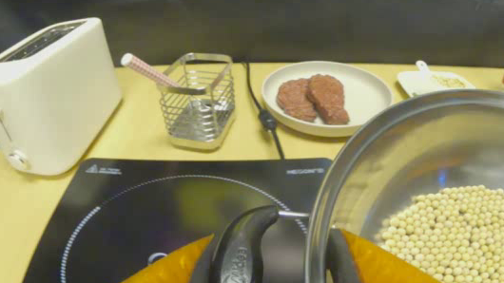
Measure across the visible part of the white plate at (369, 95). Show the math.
Physical span ≈ 21.8 cm
Opposite edges: (262, 98), (392, 98)
Span in the image = 392 − 262 = 130 px
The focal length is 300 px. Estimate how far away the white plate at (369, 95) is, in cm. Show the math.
Depth = focal length × physical span ÷ span in the image = 300 × 21.8 ÷ 130 = 50.3 cm
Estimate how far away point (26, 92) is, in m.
0.26
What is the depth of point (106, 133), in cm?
42.6
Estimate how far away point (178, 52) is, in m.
0.61
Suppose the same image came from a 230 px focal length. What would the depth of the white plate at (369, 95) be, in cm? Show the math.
Depth = focal length × physical span ÷ span in the image = 230 × 21.8 ÷ 130 = 38.6 cm
